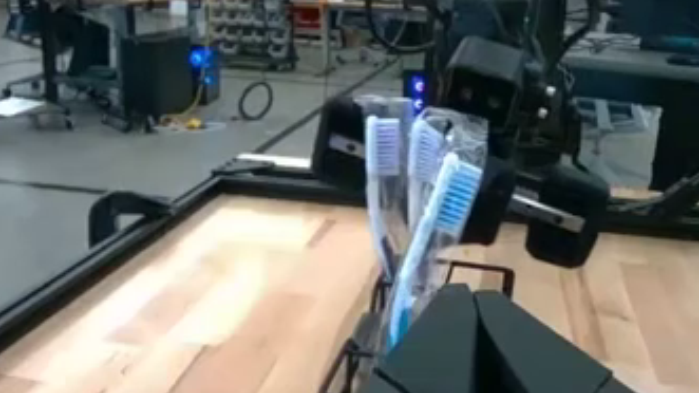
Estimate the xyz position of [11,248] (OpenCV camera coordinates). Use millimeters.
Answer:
(-1149, 177, 2441)

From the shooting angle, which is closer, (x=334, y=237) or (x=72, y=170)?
(x=334, y=237)

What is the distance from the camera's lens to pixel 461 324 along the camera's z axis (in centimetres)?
8.8

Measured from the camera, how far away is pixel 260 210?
748 mm

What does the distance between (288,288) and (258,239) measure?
0.353ft

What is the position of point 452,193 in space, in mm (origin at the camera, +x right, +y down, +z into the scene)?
(42, -1, 271)

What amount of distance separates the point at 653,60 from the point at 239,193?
68.3cm

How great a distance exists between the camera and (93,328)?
51.2 cm

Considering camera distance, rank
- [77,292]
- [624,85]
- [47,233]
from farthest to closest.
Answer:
1. [47,233]
2. [624,85]
3. [77,292]

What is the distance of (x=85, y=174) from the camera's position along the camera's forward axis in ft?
10.366

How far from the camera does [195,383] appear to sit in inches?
17.82

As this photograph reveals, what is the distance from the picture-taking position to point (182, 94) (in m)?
3.865

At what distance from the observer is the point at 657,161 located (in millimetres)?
995

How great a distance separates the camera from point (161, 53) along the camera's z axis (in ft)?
12.089

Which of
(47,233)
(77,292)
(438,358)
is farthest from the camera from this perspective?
(47,233)

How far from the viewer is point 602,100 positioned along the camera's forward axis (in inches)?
39.53

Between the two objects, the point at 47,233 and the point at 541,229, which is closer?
the point at 541,229

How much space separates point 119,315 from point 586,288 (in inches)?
15.16

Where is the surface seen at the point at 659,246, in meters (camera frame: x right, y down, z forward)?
(0.321, 0.051, 0.680)

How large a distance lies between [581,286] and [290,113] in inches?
135.84

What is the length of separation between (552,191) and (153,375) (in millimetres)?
285

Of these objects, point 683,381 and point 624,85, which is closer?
point 683,381

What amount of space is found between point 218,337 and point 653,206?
0.479 m
